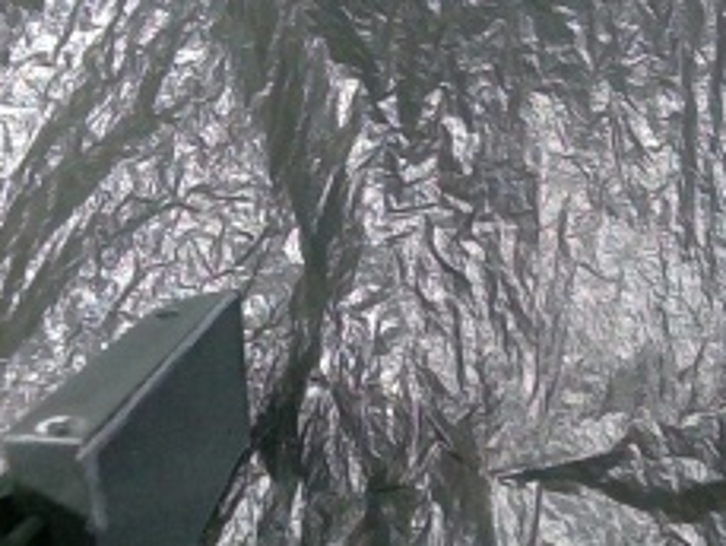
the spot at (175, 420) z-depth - 74 mm.
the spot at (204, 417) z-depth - 80 mm.
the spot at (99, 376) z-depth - 71 mm.
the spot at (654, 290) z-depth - 116 mm.
